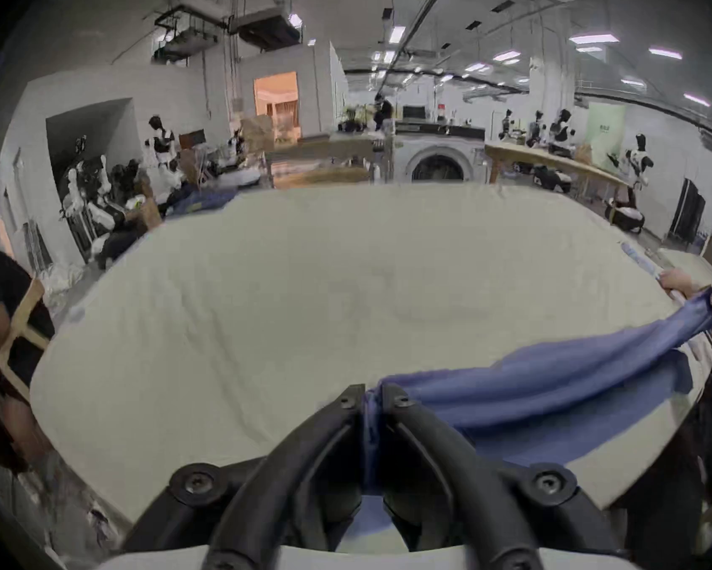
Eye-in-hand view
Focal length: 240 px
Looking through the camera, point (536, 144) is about 3.555 meters away.
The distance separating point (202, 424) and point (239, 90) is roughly 6.975 meters.
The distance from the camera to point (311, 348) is 0.301 meters.
